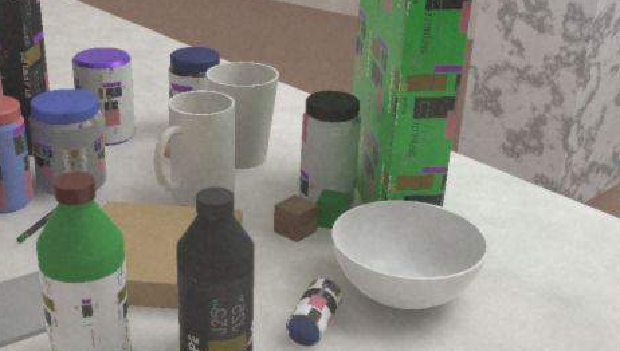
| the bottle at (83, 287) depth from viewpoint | 62.4 cm |
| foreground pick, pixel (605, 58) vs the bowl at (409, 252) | the bowl at (409, 252) |
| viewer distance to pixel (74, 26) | 154.5 cm |
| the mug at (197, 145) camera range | 91.3 cm |
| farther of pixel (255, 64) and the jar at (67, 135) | pixel (255, 64) |
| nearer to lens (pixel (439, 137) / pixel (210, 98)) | pixel (439, 137) |
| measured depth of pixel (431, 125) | 82.9 cm |
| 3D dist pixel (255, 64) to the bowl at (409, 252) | 33.6 cm |
